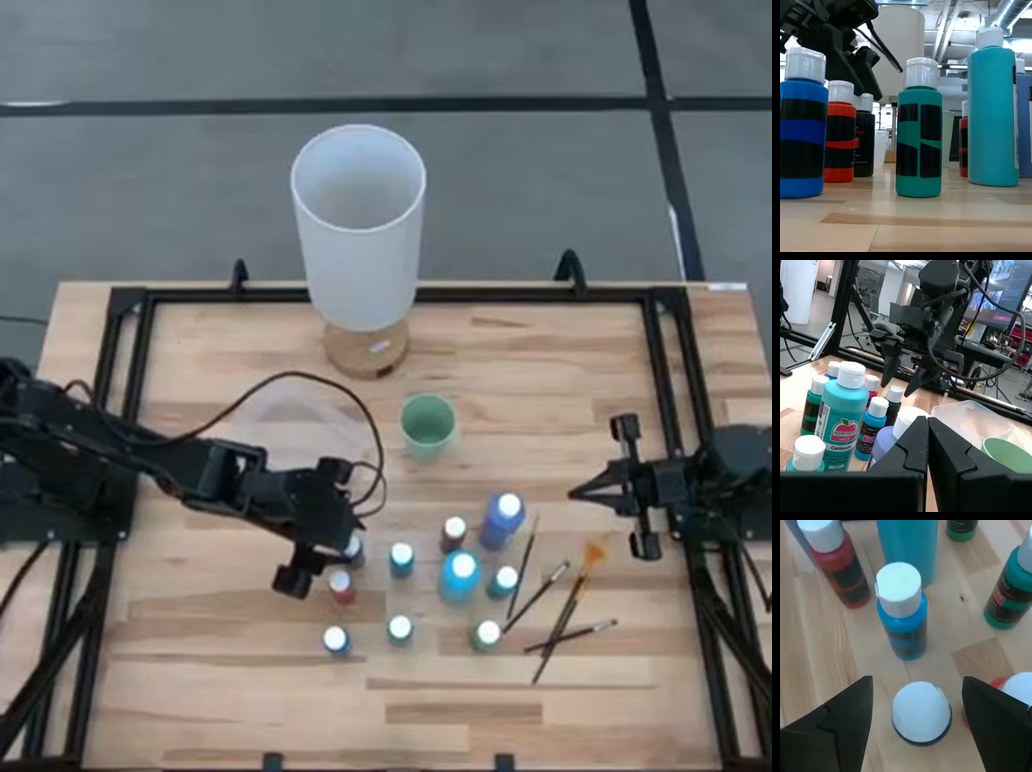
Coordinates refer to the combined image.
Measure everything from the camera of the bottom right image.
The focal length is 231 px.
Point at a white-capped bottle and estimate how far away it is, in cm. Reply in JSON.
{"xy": [920, 713], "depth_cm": 11.2}
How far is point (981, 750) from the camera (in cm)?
8.8
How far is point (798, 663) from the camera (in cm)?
22.6
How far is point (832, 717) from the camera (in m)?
0.064
